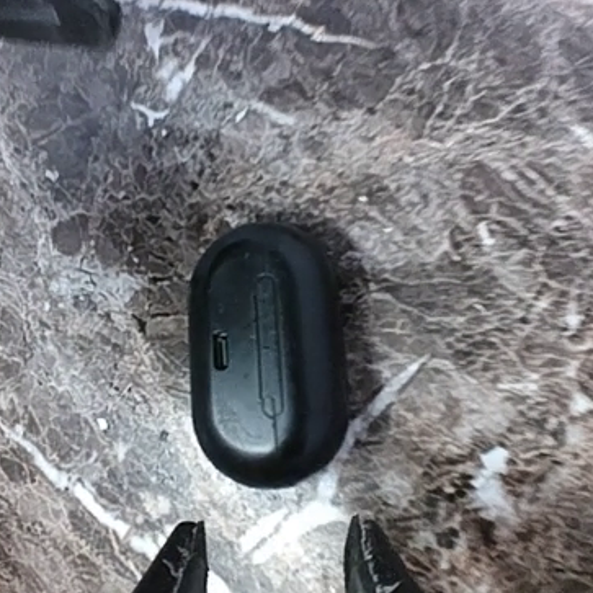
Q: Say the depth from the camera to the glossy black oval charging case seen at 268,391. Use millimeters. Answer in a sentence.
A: The glossy black oval charging case seen at 268,391 has a depth from the camera of 124 mm.
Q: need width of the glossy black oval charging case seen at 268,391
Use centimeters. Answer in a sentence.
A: To grasp the glossy black oval charging case seen at 268,391, the gripper must open about 3.8 cm.
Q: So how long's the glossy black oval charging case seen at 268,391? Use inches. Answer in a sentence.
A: Measured end to end, the glossy black oval charging case seen at 268,391 is approximately 2.5 in.
